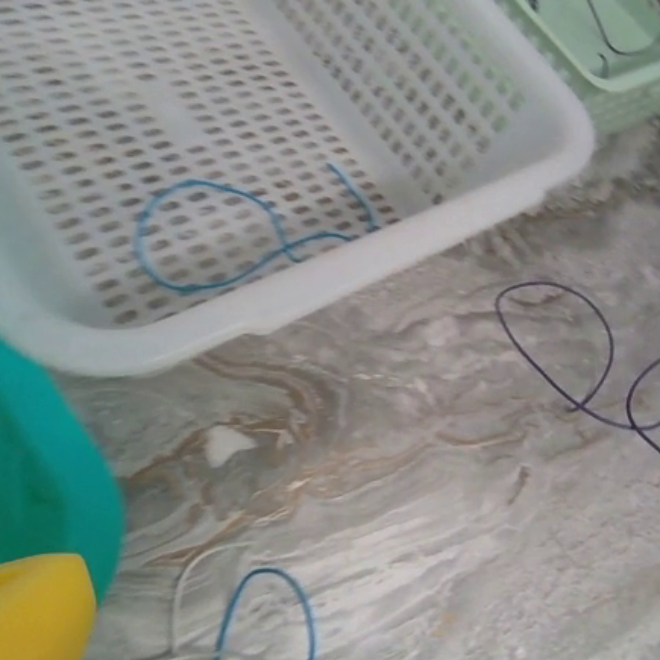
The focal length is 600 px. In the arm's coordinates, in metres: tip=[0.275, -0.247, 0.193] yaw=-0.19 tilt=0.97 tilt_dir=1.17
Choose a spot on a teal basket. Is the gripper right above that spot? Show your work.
Teal basket: pixel (41, 478)
Going straight down, the gripper lands at: (263, 645)
Gap right in the picture ≈ -0.071 m
Gap up in the picture ≈ 0.033 m
Picture right, in the arm's axes = (cos(yaw), sin(yaw)) = (cos(-0.19), sin(-0.19)) = (0.982, -0.189)
Picture up, in the arm's axes = (-sin(yaw), cos(yaw)) = (0.189, 0.982)
Move = gap right × picture right + gap up × picture up = -0.071 × (0.982, -0.189) + 0.033 × (0.189, 0.982) = (-0.063, 0.046) m
Goal = tip + move = (0.275, -0.247) + (-0.063, 0.046) = (0.212, -0.201) m
Distance to move = √((-0.063)² + 0.046²) = 0.078 m
Lined up (within 0.02 m)? 0.078 ≥ 0.02, so no
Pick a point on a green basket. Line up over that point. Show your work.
Green basket: pixel (625, 90)
Going straight down, the gripper lands at: (263, 645)
Gap right in the picture ≈ 0.175 m
Gap up in the picture ≈ 0.292 m
Picture right, in the arm's axes = (cos(yaw), sin(yaw)) = (cos(-0.19), sin(-0.19)) = (0.982, -0.189)
Picture up, in the arm's axes = (-sin(yaw), cos(yaw)) = (0.189, 0.982)
Move = gap right × picture right + gap up × picture up = 0.175 × (0.982, -0.189) + 0.292 × (0.189, 0.982) = (0.227, 0.254) m
Goal = tip + move = (0.275, -0.247) + (0.227, 0.254) = (0.502, 0.007) m
Distance to move = √(0.227² + 0.254²) = 0.341 m
Lined up before the move (within 0.02 m)? 0.341 ≥ 0.02, so no
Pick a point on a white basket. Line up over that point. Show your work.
White basket: pixel (38, 120)
Going straight down, the gripper lands at: (263, 645)
Gap right in the picture ≈ -0.139 m
Gap up in the picture ≈ 0.241 m
Picture right, in the arm's axes = (cos(yaw), sin(yaw)) = (cos(-0.19), sin(-0.19)) = (0.982, -0.189)
Picture up, in the arm's axes = (-sin(yaw), cos(yaw)) = (0.189, 0.982)
Move = gap right × picture right + gap up × picture up = -0.139 × (0.982, -0.189) + 0.241 × (0.189, 0.982) = (-0.091, 0.263) m
Goal = tip + move = (0.275, -0.247) + (-0.091, 0.263) = (0.184, 0.016) m
Distance to move = √((-0.091)² + 0.263²) = 0.278 m
Lined up before the move (within 0.02 m)? 0.278 ≥ 0.02, so no
